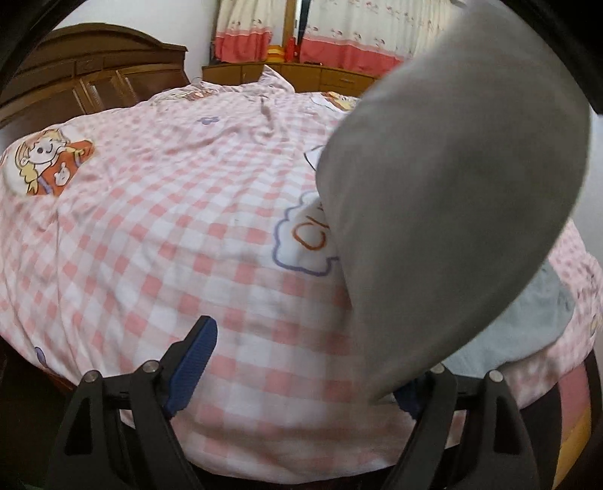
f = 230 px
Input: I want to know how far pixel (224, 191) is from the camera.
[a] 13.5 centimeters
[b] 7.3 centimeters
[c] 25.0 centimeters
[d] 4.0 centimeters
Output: c
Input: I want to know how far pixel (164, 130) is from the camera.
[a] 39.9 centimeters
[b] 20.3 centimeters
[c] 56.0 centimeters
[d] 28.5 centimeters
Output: a
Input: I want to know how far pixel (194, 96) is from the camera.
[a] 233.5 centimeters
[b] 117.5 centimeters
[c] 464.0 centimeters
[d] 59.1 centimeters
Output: d
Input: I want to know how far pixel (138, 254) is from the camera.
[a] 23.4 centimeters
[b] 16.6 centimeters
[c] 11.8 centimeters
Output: b
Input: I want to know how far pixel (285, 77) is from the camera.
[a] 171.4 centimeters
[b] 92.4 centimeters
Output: a
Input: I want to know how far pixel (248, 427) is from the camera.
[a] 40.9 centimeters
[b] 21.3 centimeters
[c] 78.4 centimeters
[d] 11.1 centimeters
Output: d
